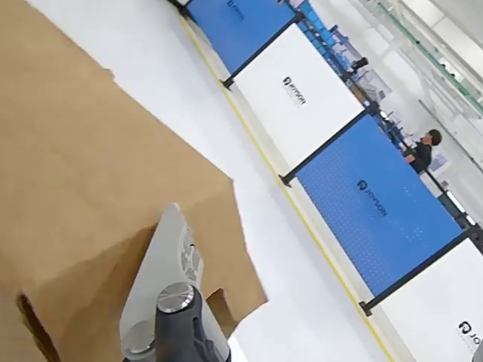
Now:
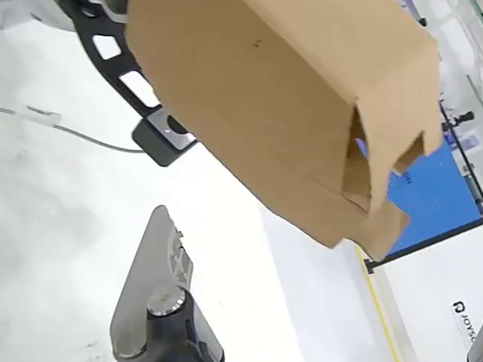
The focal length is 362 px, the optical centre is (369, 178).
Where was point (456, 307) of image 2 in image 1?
[463, 328]
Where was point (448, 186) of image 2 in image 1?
[425, 210]
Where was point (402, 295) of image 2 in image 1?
[404, 328]
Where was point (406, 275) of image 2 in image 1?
[403, 308]
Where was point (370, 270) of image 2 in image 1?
[368, 312]
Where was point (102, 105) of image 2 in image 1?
out of view
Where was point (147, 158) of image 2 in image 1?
hidden
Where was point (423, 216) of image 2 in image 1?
[408, 246]
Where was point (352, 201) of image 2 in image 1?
hidden
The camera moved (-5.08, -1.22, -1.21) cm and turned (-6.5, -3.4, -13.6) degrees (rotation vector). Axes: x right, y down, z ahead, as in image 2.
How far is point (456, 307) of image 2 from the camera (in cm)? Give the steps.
In image 1: (463, 328)
Lens distortion: small
With the camera's turn undone = (463, 328) rotated by (6.5, 3.4, 13.6) degrees = (449, 303)
Disparity in x = 449 − 456 = -7 px, too small to triangulate
Estimated depth ≈ 263.3 cm
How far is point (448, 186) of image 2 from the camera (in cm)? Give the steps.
In image 1: (425, 210)
Lens distortion: small
With the camera's turn undone = (425, 210) rotated by (6.5, 3.4, 13.6) degrees = (442, 184)
Disparity in x = 442 − 448 = -6 px, too small to triangulate
Estimated depth ≈ 276.0 cm
